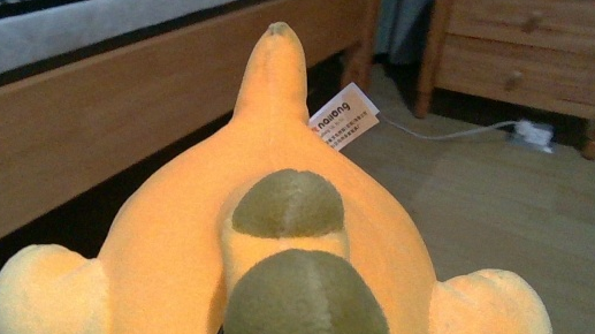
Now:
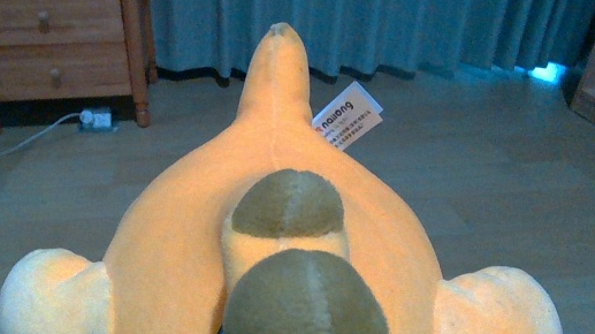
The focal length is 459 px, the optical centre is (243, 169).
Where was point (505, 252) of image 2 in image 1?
[503, 253]
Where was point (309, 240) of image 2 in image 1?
moved
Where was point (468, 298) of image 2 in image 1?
[460, 301]
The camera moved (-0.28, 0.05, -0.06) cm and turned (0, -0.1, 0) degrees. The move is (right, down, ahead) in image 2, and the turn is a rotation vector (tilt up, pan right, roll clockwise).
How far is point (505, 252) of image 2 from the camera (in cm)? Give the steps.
In image 1: (503, 253)
Lens distortion: small
Without the rotation = (503, 253) rotated by (0, 0.1, 0) degrees = (504, 253)
Shift in x = 504 - 505 = -1 px, too small to triangulate
Depth by eye: about 87.7 cm
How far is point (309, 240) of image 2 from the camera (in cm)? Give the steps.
In image 1: it moved, so can't triangulate
Depth by eye: about 7.3 cm
